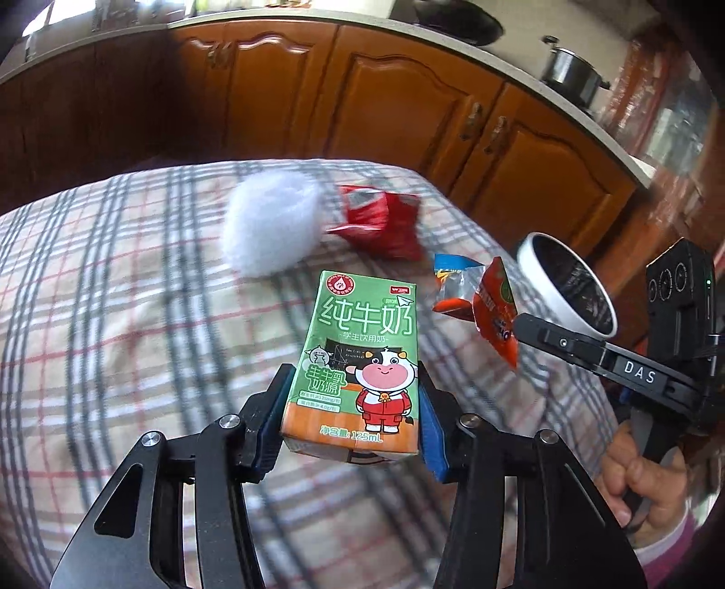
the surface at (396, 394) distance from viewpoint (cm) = 9.4
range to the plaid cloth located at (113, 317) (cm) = 13.3
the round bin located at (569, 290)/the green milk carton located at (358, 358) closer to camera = green milk carton
